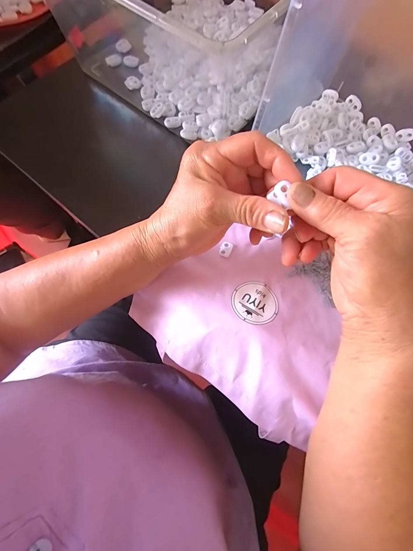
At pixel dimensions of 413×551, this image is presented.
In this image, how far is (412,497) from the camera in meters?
0.181

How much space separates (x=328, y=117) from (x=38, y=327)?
42.8 centimetres

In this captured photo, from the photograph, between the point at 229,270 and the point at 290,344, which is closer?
the point at 290,344

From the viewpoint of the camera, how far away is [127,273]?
26.1cm

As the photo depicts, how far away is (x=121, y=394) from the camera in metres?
0.325

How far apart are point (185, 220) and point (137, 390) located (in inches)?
9.80

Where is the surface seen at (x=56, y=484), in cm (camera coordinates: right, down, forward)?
(-9.8, 13.6, 18.0)

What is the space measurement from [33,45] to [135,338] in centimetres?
46.9

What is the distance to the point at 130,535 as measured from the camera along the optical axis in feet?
0.568

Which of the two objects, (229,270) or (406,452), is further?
(229,270)

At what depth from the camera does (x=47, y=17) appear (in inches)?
16.30

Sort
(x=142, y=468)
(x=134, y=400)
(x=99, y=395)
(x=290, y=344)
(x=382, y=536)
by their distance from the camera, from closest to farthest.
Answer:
1. (x=382, y=536)
2. (x=142, y=468)
3. (x=290, y=344)
4. (x=99, y=395)
5. (x=134, y=400)

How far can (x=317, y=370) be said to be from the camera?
258 millimetres

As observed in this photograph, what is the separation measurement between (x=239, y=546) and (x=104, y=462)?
21.6 centimetres

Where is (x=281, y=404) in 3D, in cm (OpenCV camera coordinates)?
(7.1, 12.0, 25.9)

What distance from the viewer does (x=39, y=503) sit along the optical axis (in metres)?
0.169

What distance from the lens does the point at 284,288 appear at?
0.293 meters

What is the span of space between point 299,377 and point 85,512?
189 mm

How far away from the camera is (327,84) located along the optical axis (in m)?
0.369

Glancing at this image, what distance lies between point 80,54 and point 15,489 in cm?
51.2

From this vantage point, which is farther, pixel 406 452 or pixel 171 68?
pixel 171 68

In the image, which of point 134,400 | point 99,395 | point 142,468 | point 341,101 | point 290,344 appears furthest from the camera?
point 341,101

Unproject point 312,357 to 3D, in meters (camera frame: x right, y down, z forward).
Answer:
(0.099, 0.077, 0.260)
